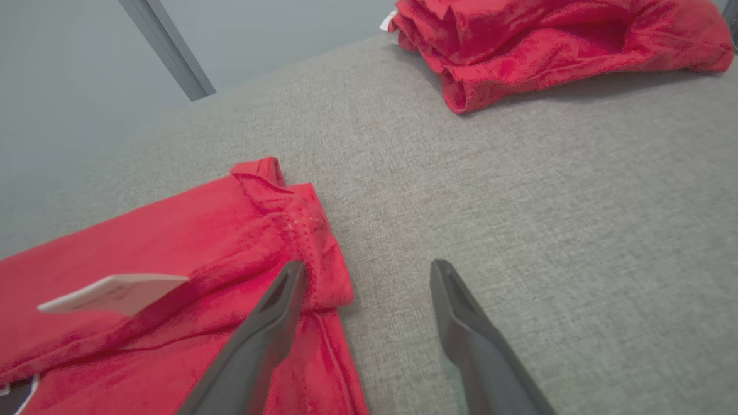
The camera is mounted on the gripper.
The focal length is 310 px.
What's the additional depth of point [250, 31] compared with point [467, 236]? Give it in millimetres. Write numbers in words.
four hundred four millimetres
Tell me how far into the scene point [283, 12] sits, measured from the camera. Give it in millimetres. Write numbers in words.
five hundred eighteen millimetres
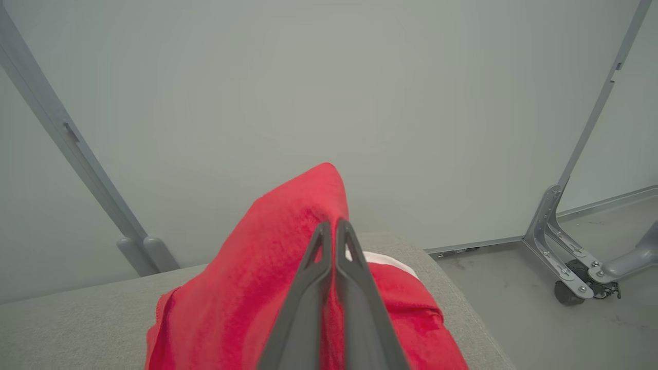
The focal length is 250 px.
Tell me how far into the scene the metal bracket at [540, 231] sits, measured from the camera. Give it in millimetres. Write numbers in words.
six hundred fifty-eight millimetres
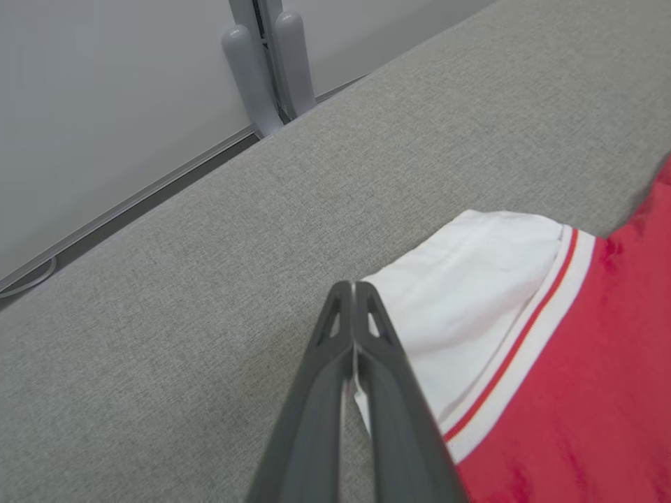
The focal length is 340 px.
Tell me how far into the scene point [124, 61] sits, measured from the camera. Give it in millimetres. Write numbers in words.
three hundred ninety-one millimetres
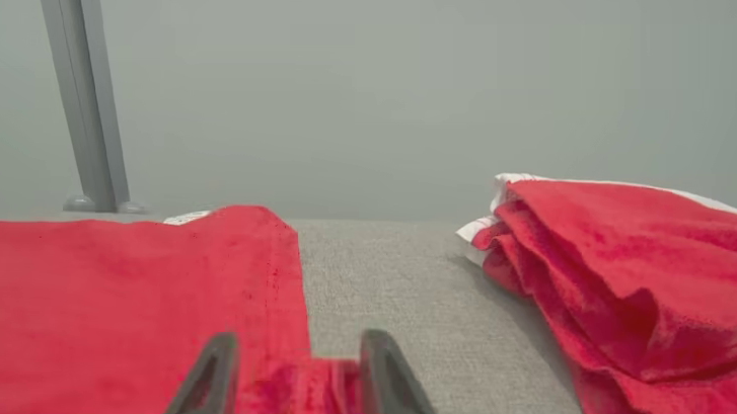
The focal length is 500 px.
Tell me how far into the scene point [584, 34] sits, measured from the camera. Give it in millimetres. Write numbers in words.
five hundred forty-eight millimetres
